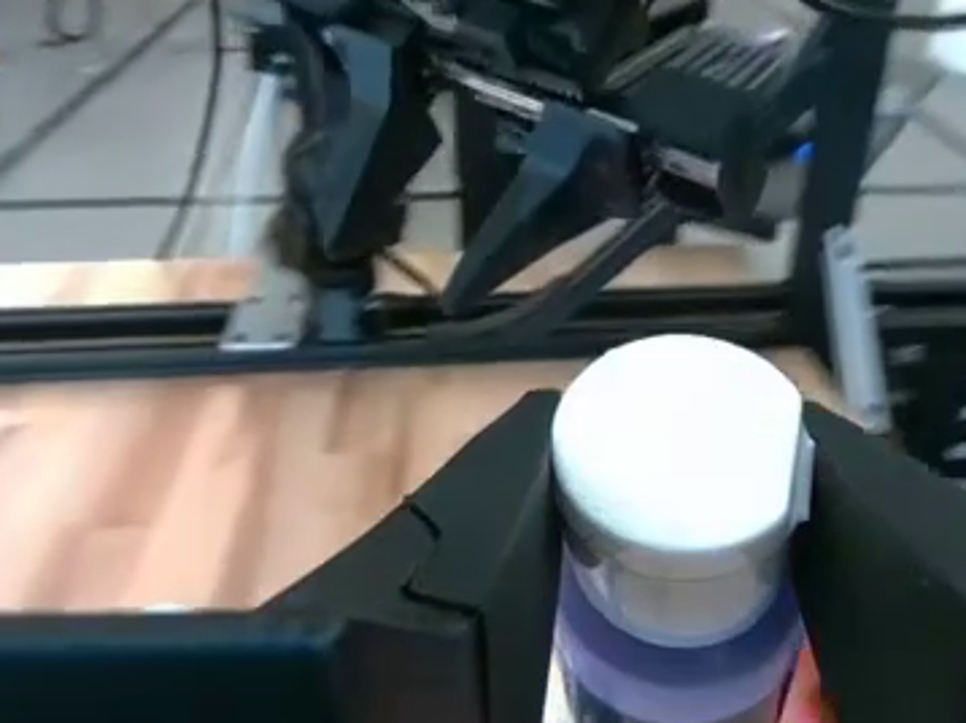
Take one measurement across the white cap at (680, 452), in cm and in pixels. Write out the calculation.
Physical size ≈ 3.3 cm
Edge pixels: (663, 336), (709, 642)
Apparent size = √((709 − 663)² + (642 − 336)²) = 309 px
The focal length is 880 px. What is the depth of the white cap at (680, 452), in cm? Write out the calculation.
Depth = focal length × physical size / apparent size = 880 × 3.3 / 309 = 9.4 cm
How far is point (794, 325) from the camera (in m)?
0.695
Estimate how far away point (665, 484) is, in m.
0.086
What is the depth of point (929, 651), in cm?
6.7
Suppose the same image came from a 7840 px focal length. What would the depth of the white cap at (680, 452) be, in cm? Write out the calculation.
Depth = focal length × physical size / apparent size = 7840 × 3.3 / 309 = 83.7 cm
